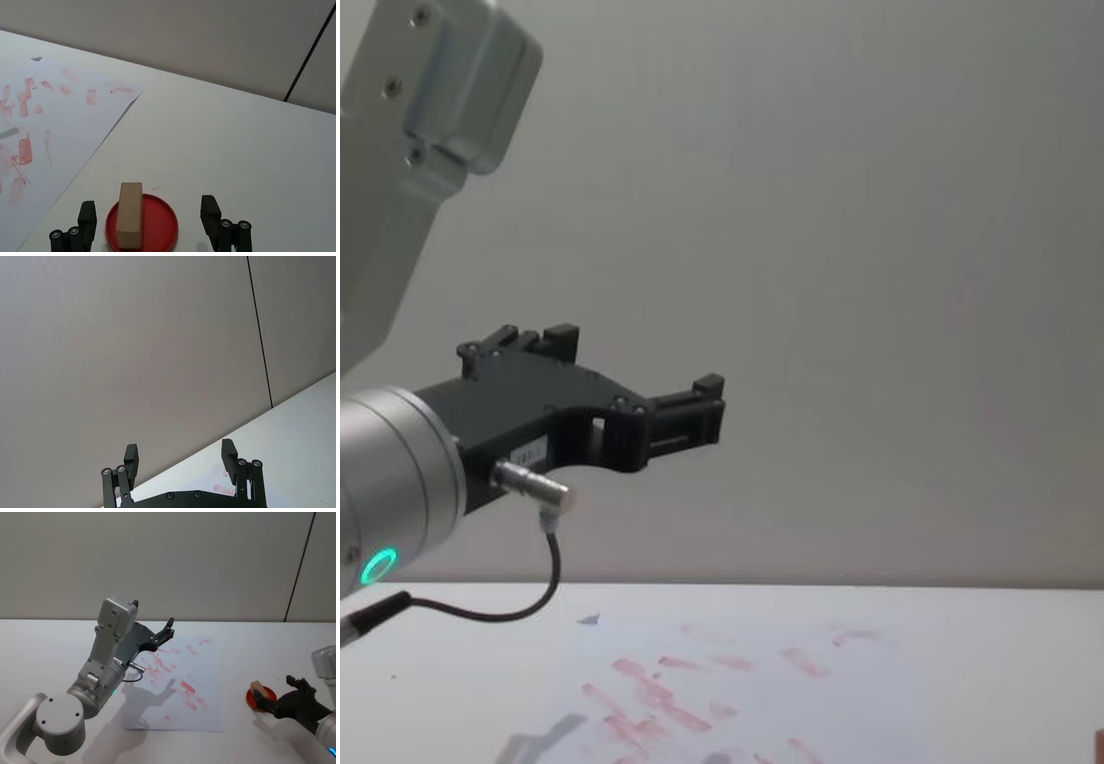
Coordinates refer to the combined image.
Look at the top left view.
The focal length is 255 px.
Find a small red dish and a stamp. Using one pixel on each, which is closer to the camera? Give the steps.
Small red dish: pixel (157, 222), depth ≈ 24.0 cm
Stamp: pixel (130, 213), depth ≈ 21.0 cm
Comparison: 21.0 < 24.0
Answer: stamp
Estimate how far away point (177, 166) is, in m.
0.301
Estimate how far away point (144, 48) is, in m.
0.428
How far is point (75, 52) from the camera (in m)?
0.464
